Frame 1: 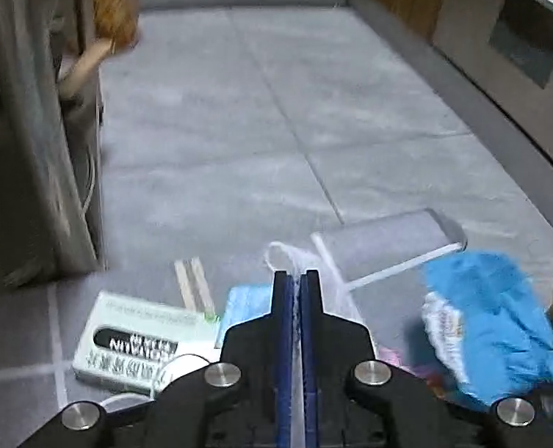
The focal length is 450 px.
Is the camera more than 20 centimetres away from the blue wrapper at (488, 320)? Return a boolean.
True
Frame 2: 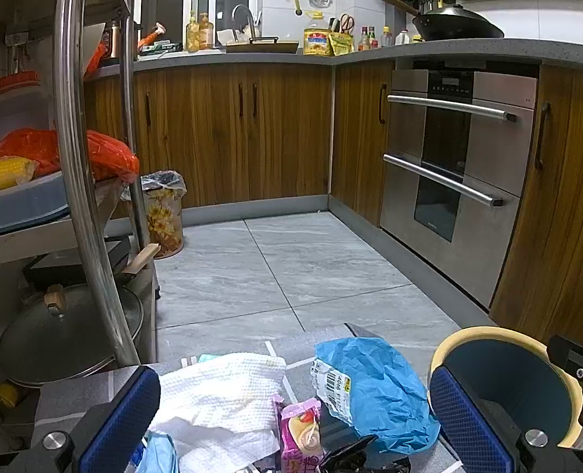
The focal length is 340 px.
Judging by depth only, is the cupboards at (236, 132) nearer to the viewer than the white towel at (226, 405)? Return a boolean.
False
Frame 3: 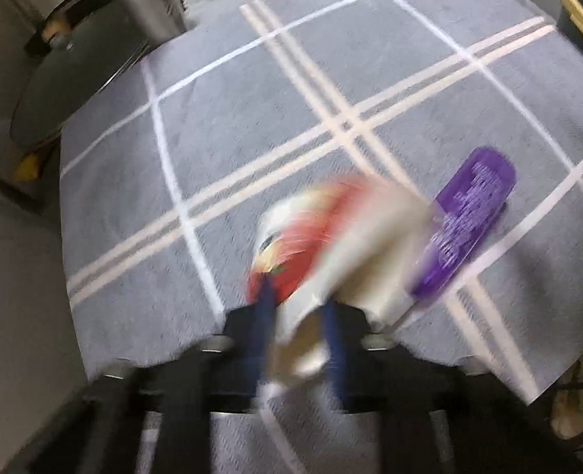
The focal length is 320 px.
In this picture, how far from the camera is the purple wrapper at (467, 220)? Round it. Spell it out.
Fourteen centimetres.
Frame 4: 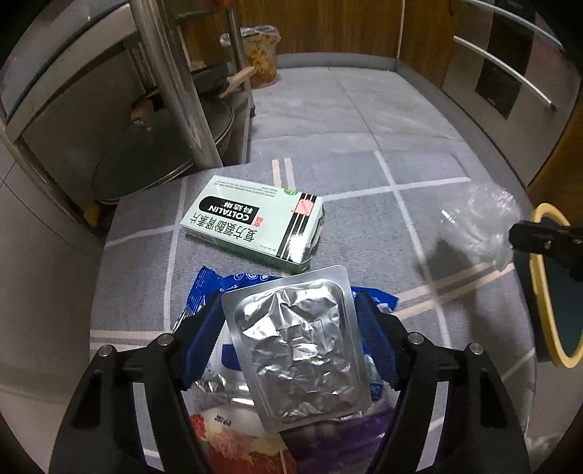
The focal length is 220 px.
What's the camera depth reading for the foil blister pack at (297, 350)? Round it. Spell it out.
Ten centimetres.
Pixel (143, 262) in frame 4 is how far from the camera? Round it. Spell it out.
Twenty-one centimetres.
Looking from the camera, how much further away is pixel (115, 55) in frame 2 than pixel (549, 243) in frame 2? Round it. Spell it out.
Seventy centimetres.
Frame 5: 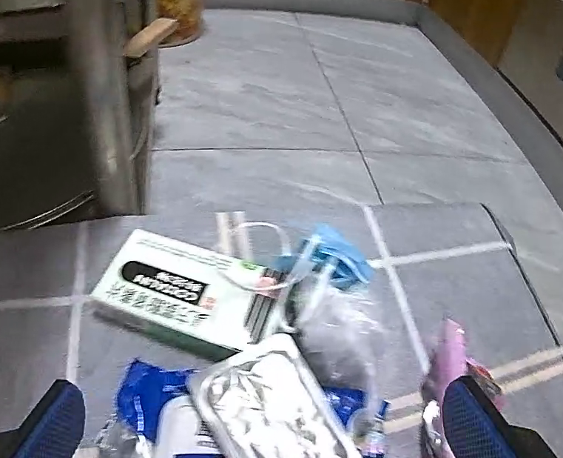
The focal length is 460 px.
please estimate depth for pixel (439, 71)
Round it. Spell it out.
One hundred twenty-two centimetres.
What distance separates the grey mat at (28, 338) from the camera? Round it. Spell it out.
Twenty-eight centimetres.
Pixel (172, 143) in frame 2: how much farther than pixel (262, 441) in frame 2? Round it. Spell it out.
One hundred nine centimetres.
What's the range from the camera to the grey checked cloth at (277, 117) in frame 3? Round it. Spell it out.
Twenty-one centimetres.
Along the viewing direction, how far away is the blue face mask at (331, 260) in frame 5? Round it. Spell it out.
Twenty-eight centimetres.
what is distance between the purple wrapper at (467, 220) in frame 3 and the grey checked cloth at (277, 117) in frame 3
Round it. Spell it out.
Fourteen centimetres.
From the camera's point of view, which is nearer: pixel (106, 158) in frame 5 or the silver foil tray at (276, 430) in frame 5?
The silver foil tray at (276, 430) in frame 5.
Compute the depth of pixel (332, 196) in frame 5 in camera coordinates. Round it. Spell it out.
Seventy-seven centimetres.
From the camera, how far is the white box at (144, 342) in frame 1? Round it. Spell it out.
Thirty-two centimetres.
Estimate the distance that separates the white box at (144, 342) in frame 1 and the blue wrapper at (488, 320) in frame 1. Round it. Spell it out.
Twenty-eight centimetres.
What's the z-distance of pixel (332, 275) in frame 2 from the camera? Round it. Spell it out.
One hundred sixteen centimetres.
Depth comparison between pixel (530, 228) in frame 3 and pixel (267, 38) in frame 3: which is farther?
Pixel (267, 38) in frame 3.
